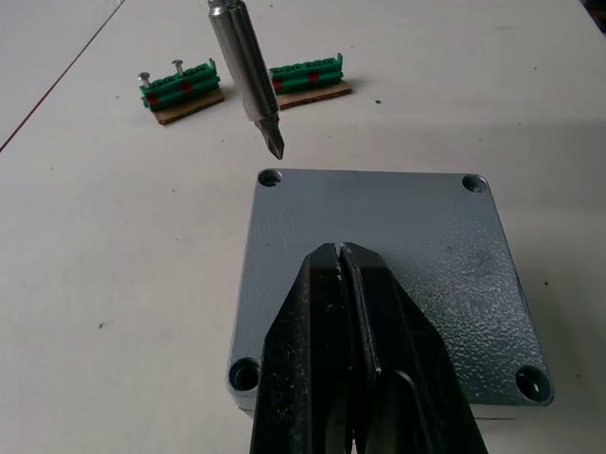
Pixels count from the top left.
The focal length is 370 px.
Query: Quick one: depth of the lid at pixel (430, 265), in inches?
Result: Approx. 4.2 inches
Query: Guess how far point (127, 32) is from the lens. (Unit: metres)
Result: Approx. 0.287 metres
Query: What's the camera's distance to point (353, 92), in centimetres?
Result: Approx. 24.0 centimetres
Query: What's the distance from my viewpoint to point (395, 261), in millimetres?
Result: Approx. 106 millimetres
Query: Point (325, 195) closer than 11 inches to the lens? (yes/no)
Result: Yes
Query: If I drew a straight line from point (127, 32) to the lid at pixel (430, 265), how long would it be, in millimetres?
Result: Approx. 299 millimetres
